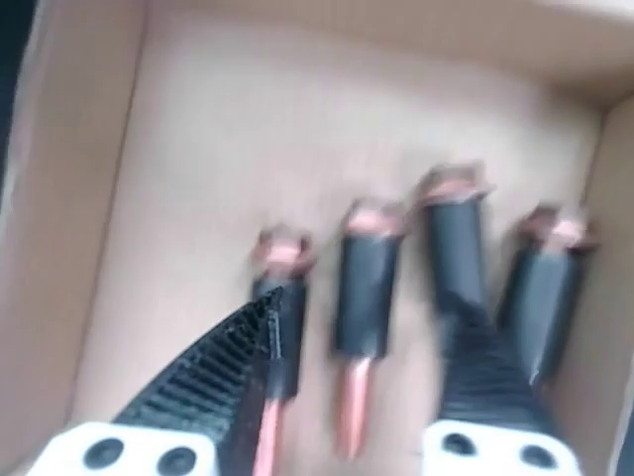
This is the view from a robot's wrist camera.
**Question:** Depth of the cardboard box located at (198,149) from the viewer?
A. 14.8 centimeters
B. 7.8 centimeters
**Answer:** A. 14.8 centimeters

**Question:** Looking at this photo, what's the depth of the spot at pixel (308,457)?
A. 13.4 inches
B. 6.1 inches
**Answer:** B. 6.1 inches

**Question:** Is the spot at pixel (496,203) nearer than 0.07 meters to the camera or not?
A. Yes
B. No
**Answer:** B. No

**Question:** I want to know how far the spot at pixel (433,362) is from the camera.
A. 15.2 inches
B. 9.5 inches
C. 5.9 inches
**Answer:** C. 5.9 inches

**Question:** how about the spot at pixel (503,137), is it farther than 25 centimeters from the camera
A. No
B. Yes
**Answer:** A. No

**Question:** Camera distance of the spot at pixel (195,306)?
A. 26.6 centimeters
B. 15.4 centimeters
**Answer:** B. 15.4 centimeters

